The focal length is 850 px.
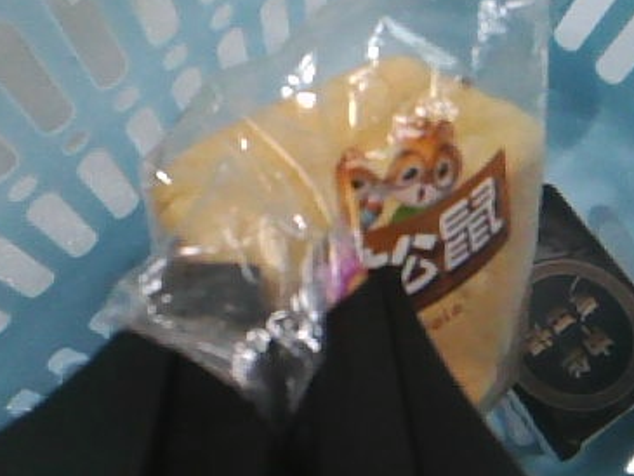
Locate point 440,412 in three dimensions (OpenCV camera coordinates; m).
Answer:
(0.012, 0.017, 0.088)

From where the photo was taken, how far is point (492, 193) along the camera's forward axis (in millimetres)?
142

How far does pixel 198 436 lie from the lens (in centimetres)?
8.4

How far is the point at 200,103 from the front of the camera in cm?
13.7

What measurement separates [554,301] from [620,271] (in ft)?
0.079

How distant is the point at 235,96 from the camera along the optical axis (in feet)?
0.434

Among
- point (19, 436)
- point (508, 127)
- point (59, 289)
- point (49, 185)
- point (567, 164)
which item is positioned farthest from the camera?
point (567, 164)

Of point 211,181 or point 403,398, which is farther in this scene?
point 211,181

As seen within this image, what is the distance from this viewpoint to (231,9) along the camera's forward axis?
25.2cm

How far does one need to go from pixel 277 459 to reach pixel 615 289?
0.752 feet

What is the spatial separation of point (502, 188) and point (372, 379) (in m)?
0.062

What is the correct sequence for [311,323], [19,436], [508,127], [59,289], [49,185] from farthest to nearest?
[59,289] > [49,185] > [508,127] > [311,323] > [19,436]

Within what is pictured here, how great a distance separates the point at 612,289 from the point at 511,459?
0.223 m

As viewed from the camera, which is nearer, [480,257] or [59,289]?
[480,257]

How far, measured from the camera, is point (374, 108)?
12.9cm

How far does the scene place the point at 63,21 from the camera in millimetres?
197

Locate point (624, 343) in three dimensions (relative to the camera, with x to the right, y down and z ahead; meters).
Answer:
(0.099, 0.033, 0.288)

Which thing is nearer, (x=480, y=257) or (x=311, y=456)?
(x=311, y=456)

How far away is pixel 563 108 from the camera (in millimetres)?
331

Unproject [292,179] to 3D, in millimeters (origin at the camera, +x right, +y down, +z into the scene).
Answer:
(-3, -8, 115)

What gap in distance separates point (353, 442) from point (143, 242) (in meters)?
0.256

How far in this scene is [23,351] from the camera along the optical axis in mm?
305

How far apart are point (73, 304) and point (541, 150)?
0.206 m
